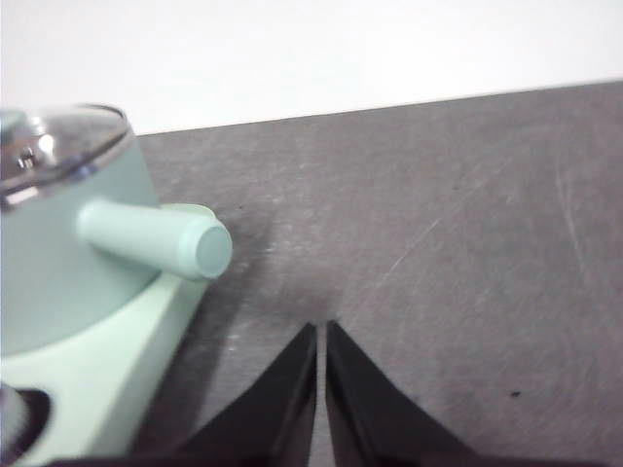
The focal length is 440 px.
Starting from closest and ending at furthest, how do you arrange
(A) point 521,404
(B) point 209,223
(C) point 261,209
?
(B) point 209,223, (A) point 521,404, (C) point 261,209

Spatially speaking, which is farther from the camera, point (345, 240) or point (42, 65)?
point (42, 65)

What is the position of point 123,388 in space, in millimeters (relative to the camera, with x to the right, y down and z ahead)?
(-97, 77, 217)

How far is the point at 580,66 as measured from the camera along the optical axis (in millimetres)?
629

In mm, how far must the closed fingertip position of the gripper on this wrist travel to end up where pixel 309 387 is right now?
27

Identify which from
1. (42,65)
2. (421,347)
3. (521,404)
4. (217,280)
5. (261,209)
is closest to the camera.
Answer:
(521,404)

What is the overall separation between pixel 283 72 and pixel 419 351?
530 mm

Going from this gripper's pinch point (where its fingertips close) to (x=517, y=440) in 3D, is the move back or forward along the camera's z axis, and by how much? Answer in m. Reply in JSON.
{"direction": "forward", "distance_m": 0.097}

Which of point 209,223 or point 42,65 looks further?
point 42,65

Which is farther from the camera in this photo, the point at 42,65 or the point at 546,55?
the point at 42,65

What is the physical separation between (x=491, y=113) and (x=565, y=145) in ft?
0.45

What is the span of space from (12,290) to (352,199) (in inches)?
11.93

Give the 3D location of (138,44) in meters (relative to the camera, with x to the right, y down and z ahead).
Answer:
(-0.278, -0.290, 0.681)

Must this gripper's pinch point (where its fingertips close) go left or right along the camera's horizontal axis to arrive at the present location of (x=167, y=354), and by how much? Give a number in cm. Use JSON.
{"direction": "left", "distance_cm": 9.1}

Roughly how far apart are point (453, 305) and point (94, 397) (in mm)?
222

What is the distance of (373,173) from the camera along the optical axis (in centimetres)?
49.5

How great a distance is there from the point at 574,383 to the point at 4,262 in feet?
1.00

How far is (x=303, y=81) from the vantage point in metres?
0.68

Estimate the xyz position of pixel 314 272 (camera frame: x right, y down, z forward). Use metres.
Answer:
(-0.004, 0.033, 0.357)

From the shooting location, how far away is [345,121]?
664mm

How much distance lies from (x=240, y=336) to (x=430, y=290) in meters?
0.14

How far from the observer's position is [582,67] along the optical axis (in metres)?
0.63

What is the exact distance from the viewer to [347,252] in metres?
0.38

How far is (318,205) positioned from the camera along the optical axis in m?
0.45

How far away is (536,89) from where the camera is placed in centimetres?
65.2

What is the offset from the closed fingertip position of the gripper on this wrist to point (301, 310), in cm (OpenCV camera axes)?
(-1.4, 2.8, 19.9)

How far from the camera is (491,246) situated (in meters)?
0.35
